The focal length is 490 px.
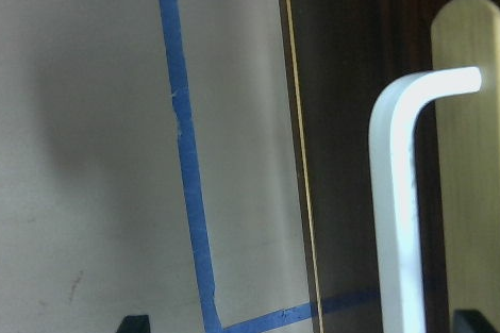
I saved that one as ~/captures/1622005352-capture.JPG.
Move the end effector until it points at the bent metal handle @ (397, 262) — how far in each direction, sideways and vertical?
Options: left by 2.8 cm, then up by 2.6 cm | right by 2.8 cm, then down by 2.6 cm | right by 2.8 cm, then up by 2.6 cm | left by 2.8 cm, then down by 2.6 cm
right by 2.8 cm, then up by 2.6 cm

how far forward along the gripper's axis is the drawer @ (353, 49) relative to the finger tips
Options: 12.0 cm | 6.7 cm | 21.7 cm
6.7 cm

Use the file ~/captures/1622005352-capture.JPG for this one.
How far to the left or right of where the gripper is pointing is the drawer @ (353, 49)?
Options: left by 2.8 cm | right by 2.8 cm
right by 2.8 cm

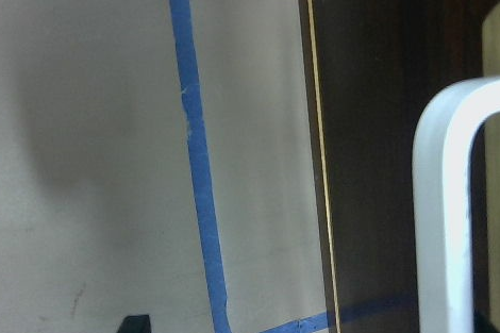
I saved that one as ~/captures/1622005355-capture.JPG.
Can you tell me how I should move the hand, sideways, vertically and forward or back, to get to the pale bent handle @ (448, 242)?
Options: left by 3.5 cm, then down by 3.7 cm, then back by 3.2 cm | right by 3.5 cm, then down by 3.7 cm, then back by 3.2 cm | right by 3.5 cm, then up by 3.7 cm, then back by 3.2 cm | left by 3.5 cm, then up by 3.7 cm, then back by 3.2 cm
right by 3.5 cm, then up by 3.7 cm, then back by 3.2 cm

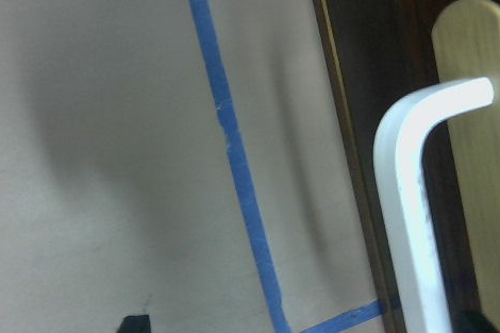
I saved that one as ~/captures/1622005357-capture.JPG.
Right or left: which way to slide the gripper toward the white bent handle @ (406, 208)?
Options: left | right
right

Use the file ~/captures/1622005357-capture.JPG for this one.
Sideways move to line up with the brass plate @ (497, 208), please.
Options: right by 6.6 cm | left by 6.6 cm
right by 6.6 cm

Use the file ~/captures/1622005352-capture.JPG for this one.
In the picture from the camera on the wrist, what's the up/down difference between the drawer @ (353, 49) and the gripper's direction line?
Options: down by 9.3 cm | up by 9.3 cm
up by 9.3 cm

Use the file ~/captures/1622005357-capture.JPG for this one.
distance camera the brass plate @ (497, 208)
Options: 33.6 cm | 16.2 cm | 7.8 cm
16.2 cm

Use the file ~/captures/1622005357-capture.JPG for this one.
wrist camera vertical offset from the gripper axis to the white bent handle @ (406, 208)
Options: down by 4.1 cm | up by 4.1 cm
up by 4.1 cm

